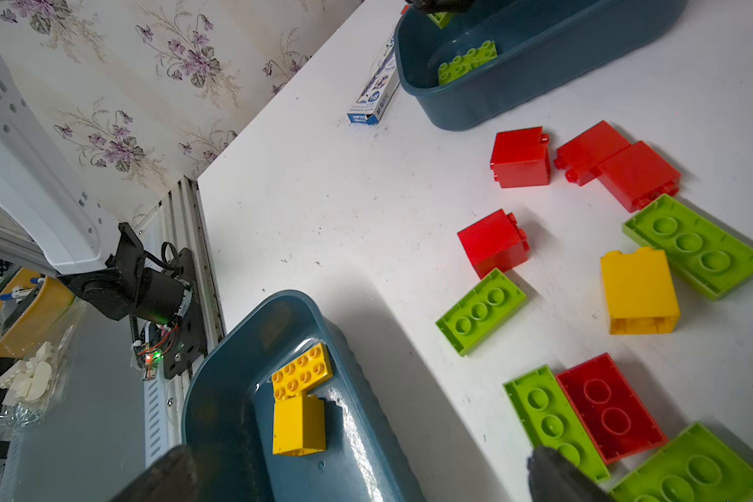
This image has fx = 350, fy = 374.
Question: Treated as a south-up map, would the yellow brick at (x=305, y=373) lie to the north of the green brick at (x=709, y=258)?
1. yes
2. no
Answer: 1

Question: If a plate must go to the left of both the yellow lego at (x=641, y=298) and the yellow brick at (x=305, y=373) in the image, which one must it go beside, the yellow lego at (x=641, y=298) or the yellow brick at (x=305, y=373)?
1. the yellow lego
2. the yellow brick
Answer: 2

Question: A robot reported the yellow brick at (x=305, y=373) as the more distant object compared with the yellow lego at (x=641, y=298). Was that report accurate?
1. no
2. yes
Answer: 2

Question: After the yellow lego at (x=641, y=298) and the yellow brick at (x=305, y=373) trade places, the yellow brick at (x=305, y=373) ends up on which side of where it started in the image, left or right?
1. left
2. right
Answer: 2

